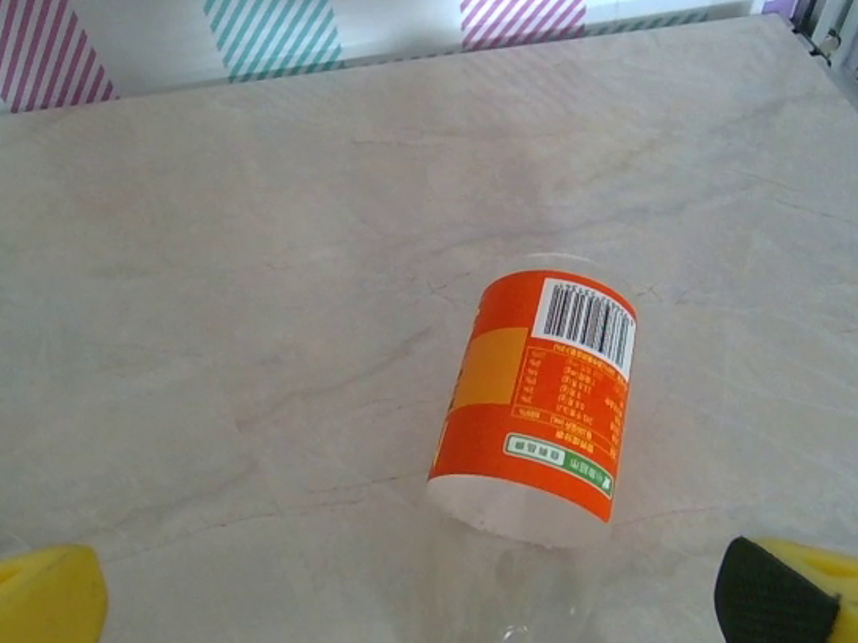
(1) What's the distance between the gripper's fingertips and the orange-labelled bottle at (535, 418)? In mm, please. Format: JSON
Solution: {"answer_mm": 96}
